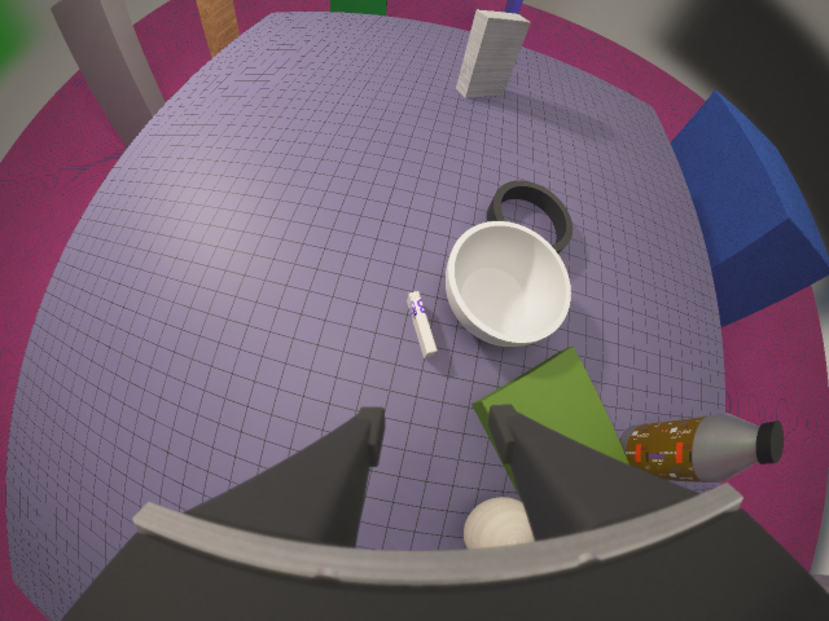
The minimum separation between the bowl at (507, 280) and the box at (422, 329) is 0.021 m.
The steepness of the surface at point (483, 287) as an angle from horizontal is 0°.
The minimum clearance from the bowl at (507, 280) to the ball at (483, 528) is 0.118 m.
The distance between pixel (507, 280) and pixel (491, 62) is 0.317 m.
